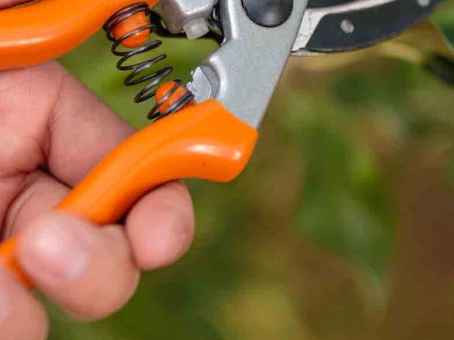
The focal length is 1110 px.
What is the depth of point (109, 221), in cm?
29.3
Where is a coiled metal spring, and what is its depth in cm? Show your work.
Pixel: (144, 61)
Edges: (119, 11), (170, 113)
Size in the image = √((170 - 119)² + (113 - 11)²) = 114 px
Actual size ≈ 3.1 cm
Depth = focal length × actual size / size in the image = 1110 × 3.1 / 114 = 30.2 cm
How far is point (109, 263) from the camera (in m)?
0.28
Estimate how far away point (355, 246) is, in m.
0.37
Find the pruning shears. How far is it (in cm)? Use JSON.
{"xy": [149, 8], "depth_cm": 30.1}
